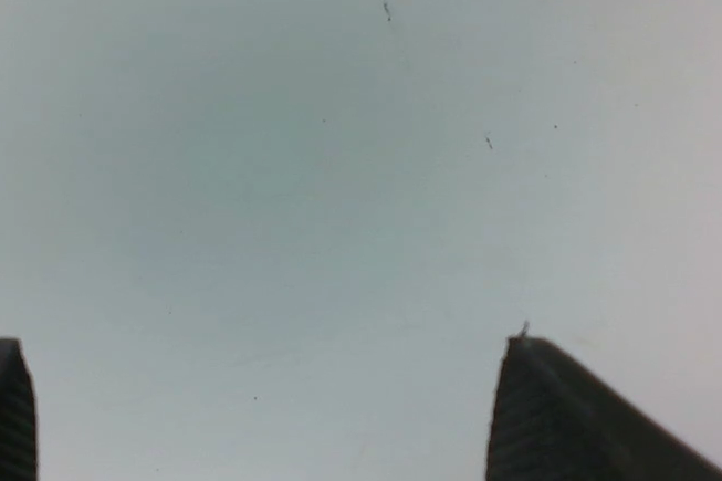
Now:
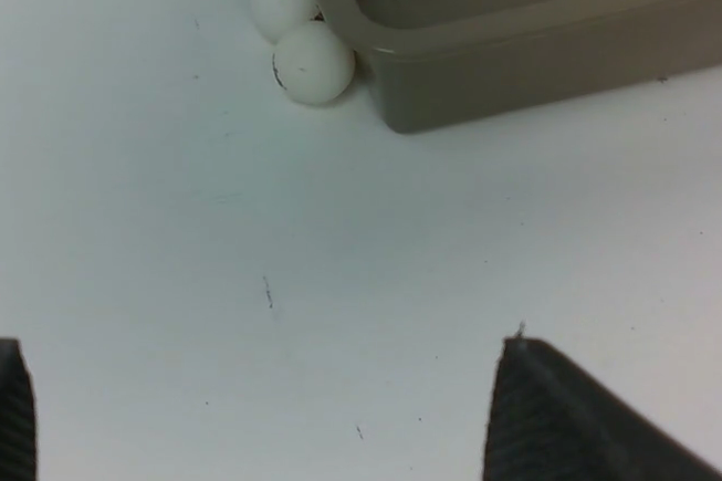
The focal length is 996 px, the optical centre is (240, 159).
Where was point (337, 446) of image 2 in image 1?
[467, 158]
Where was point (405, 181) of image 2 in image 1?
out of view
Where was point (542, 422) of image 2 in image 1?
on the gripper
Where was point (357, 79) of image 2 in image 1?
out of view
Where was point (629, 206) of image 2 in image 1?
out of view
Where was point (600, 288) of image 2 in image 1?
out of view
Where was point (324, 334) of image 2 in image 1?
[450, 46]
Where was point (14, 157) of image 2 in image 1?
out of view
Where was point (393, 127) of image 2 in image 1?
out of view
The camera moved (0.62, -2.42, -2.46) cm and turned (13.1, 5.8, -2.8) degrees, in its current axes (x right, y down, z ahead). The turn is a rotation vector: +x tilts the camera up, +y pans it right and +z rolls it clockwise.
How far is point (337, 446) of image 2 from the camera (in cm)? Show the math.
In image 1: (467, 158)
Lens distortion: small
With the camera's turn undone = (467, 158) rotated by (-13.1, -5.8, 2.8) degrees = (361, 397)
Shift in y = 397 - 446 = -49 px
Pixels from centre = 397 - 159 = 238 px
Depth = (focal length × move down - pixels from centre × move ahead) / shift = (996 × (-2.42) - 238 × (-2.46)) / (-49) = (-2410.32 - (-585.48)) / (-49) = -1824.84 / (-49) = 37.2 cm
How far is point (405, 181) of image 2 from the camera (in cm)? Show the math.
In image 1: out of view, so can't triangulate
Depth by eye ≈ 45.6 cm
